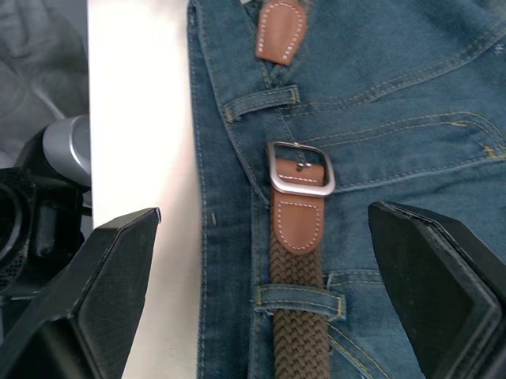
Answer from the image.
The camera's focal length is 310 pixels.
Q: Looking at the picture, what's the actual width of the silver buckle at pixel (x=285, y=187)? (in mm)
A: 42 mm.
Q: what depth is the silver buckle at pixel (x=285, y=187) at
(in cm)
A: 18.3 cm.
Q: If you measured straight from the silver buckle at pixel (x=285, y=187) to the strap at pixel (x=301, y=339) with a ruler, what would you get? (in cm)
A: 8.3 cm.
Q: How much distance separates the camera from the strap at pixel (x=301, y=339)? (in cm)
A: 16.2 cm.
